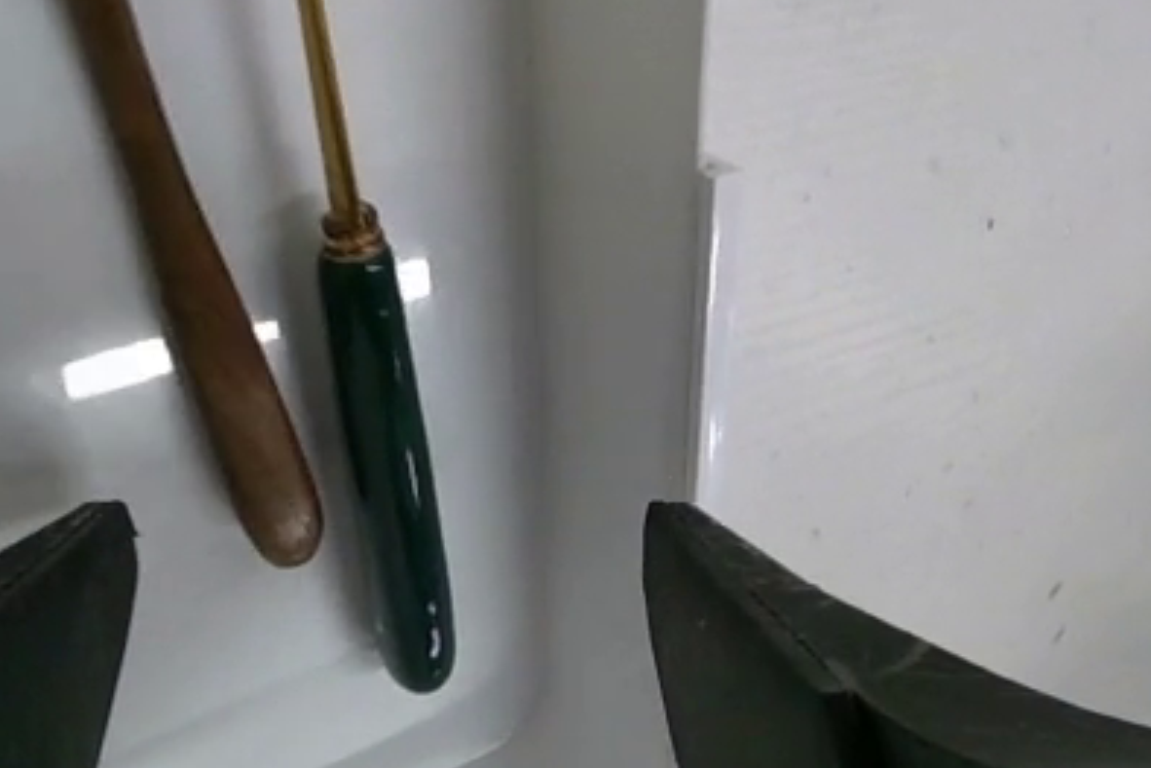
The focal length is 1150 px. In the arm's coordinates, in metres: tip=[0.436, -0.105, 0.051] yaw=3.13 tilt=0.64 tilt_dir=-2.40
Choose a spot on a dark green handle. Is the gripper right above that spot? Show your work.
Dark green handle: at (378, 419)
Going straight down, the gripper lands at: (316, 456)
Offset right in the image ≈ 0.008 m
Offset up in the image ≈ 0.007 m
Image right, in the arm's axes = (cos(yaw), sin(yaw)) = (cos(3.13), sin(3.13)) = (-1.000, 0.012)
Image up, in the arm's axes = (-sin(yaw), cos(yaw)) = (-0.012, -1.000)
Move = offset right · image right + offset up · image up = 0.008 · (-1.000, 0.012) + 0.007 · (-0.012, -1.000) = (-0.008, -0.007) m
New position = tip + move = (0.436, -0.105) + (-0.008, -0.007) = (0.428, -0.112) m
Length of the move = √((-0.008)² + (-0.007)²) = 0.011 m
Lined up (within 0.02 m)? 0.011 < 0.02, so yes
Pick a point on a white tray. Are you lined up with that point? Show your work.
White tray: at (641, 267)
Going straight down, the gripper lands at: (316, 456)
Offset right in the image ≈ 0.042 m
Offset up in the image ≈ 0.027 m
Image right, in the arm's axes = (cos(yaw), sin(yaw)) = (cos(3.13), sin(3.13)) = (-1.000, 0.012)
Image up, in the arm's axes = (-sin(yaw), cos(yaw)) = (-0.012, -1.000)
Move = offset right · image right + offset up · image up = 0.042 · (-1.000, 0.012) + 0.027 · (-0.012, -1.000) = (-0.042, -0.026) m
New position = tip + move = (0.436, -0.105) + (-0.042, -0.026) = (0.394, -0.131) m
Length of the move = √((-0.042)² + (-0.026)²) = 0.049 m
Lined up (within 0.02 m)? 0.049 ≥ 0.02, so no
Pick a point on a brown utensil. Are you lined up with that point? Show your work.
Brown utensil: at (144, 124)
Going straight down, the gripper lands at: (316, 456)
Offset right in the image ≈ -0.020 m
Offset up in the image ≈ 0.052 m
Image right, in the arm's axes = (cos(yaw), sin(yaw)) = (cos(3.13), sin(3.13)) = (-1.000, 0.012)
Image up, in the arm's axes = (-sin(yaw), cos(yaw)) = (-0.012, -1.000)
Move = offset right · image right + offset up · image up = -0.020 · (-1.000, 0.012) + 0.052 · (-0.012, -1.000) = (0.019, -0.052) m
New position = tip + move = (0.436, -0.105) + (0.019, -0.052) = (0.455, -0.157) m
Length of the move = √(0.019² + (-0.052)²) = 0.055 m
Lined up (within 0.02 m)? 0.055 ≥ 0.02, so no
